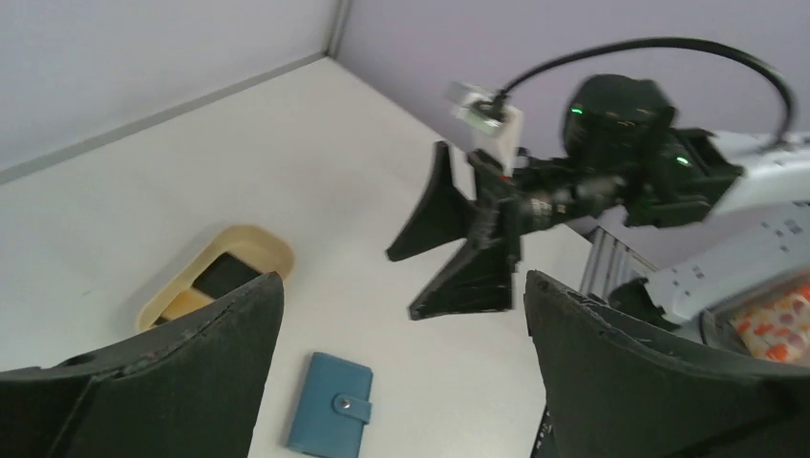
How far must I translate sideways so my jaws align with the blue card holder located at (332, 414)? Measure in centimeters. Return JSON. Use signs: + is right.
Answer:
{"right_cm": -8}
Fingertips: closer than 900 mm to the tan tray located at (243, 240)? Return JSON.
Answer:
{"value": true}
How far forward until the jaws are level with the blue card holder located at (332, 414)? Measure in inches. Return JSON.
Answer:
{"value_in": 2}
